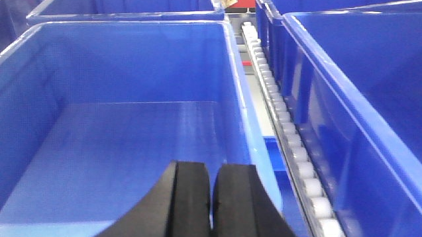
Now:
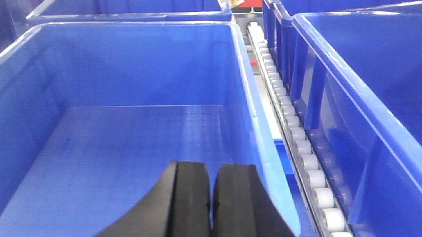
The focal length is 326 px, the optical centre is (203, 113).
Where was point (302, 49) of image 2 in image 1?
[292, 47]
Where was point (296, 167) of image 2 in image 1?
[286, 160]
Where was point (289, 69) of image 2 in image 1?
[280, 67]
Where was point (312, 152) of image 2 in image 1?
[301, 145]
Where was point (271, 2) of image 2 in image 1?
[263, 3]
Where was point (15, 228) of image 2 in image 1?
[18, 218]
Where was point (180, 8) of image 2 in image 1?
[175, 8]
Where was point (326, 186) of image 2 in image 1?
[314, 177]
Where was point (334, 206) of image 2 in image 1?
[322, 195]
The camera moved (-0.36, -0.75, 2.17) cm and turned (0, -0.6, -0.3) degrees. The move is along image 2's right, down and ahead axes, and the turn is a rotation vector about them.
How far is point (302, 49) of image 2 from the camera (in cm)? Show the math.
Same point in image 1: (292, 47)
Lens distortion: small
With the camera's turn undone = (292, 47) rotated by (0, 0.6, 0.3) degrees = (296, 47)
Shift in x = 296 − 302 = -6 px, too small to triangulate
Depth by eye ≈ 53.6 cm
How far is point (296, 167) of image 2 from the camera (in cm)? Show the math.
Same point in image 1: (286, 160)
Lens distortion: small
With the camera's turn undone = (286, 160) rotated by (0, 0.6, 0.3) degrees = (289, 161)
Shift in x = 289 − 296 = -7 px, too small to triangulate
Depth by eye ≈ 51.7 cm
